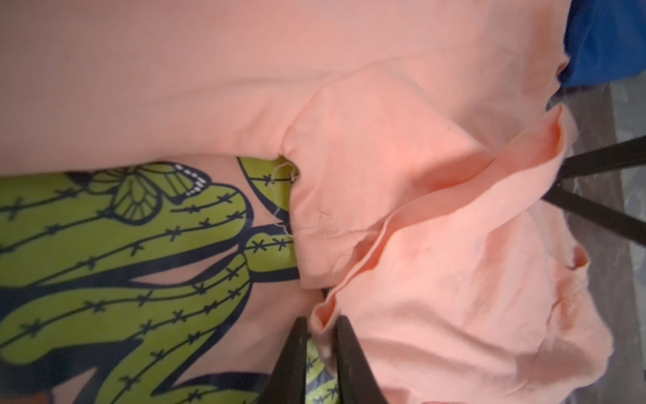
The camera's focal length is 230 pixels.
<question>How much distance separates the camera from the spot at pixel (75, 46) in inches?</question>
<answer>Looking through the camera, the spot at pixel (75, 46) is about 3 inches away.</answer>
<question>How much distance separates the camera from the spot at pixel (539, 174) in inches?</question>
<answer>Looking through the camera, the spot at pixel (539, 174) is about 4 inches away.</answer>
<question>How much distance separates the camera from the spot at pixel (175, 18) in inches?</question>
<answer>Looking through the camera, the spot at pixel (175, 18) is about 3 inches away.</answer>
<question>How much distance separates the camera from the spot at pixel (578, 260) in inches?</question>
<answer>Looking through the camera, the spot at pixel (578, 260) is about 8 inches away.</answer>
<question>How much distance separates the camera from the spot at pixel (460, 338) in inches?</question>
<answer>Looking through the camera, the spot at pixel (460, 338) is about 5 inches away.</answer>
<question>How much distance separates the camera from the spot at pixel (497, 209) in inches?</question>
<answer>Looking through the camera, the spot at pixel (497, 209) is about 4 inches away.</answer>
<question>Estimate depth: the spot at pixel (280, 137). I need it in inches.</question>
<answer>Along the camera's viewing axis, the spot at pixel (280, 137) is 3 inches out.</answer>
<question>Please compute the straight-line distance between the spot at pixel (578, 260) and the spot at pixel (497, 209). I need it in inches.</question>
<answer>As the crow flies, the spot at pixel (578, 260) to the spot at pixel (497, 209) is 7 inches.</answer>
